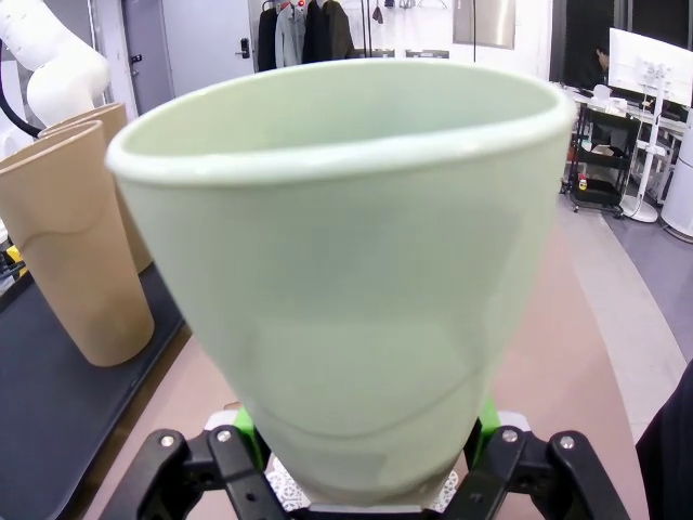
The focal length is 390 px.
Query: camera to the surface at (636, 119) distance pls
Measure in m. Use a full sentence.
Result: In camera coordinates, the surface at (636, 119) has a depth of 1.911 meters.
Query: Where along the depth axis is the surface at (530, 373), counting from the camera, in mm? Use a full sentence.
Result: The surface at (530, 373) is at a depth of 227 millimeters.
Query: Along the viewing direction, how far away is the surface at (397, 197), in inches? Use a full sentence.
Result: The camera sees the surface at (397, 197) at a depth of 1.7 inches.
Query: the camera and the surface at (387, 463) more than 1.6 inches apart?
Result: yes
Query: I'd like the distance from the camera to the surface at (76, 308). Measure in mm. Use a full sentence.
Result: Along the camera's viewing axis, the surface at (76, 308) is 207 millimeters out.
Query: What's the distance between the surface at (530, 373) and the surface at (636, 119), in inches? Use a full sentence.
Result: The straight-line distance between the surface at (530, 373) and the surface at (636, 119) is 105.5 inches.
